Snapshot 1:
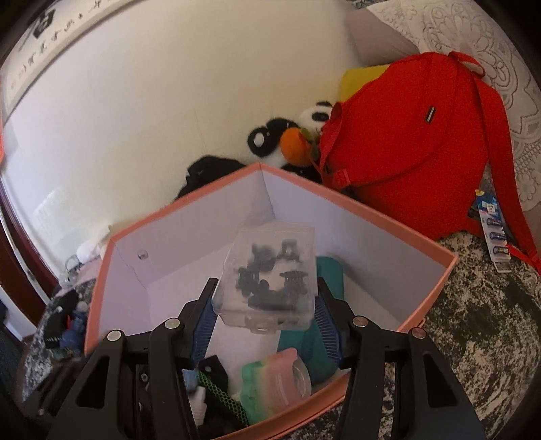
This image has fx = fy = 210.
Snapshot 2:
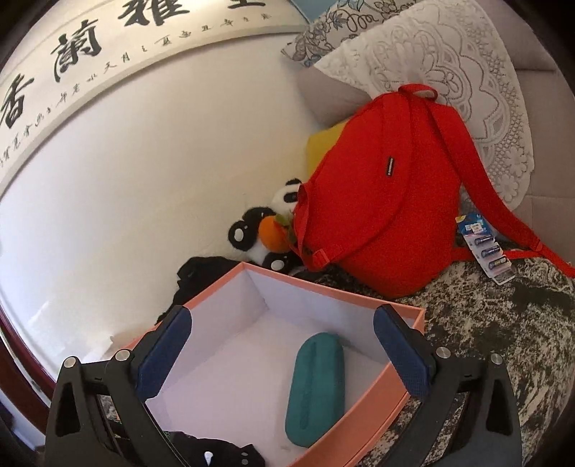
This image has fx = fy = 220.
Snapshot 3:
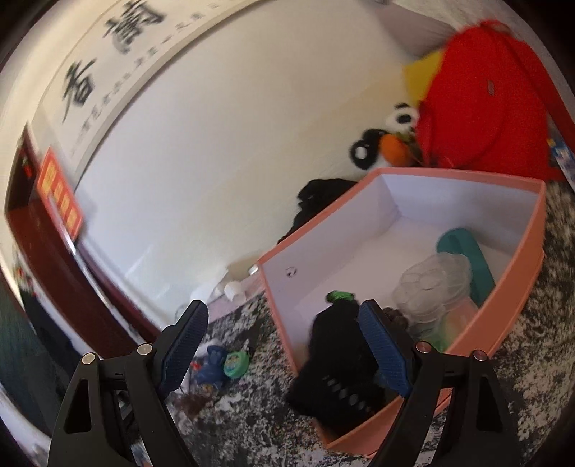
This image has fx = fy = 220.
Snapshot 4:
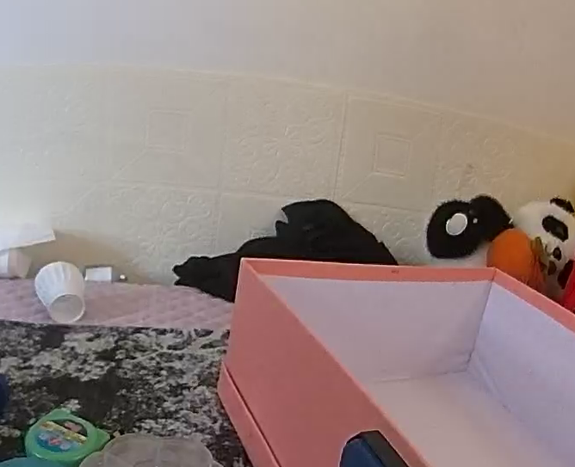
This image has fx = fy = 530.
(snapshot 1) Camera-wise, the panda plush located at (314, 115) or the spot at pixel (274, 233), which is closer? The spot at pixel (274, 233)
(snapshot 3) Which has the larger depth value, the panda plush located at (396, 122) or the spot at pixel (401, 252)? The panda plush located at (396, 122)
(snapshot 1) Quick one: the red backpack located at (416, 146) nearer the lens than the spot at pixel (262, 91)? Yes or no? Yes
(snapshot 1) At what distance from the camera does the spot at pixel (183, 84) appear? 480 millimeters
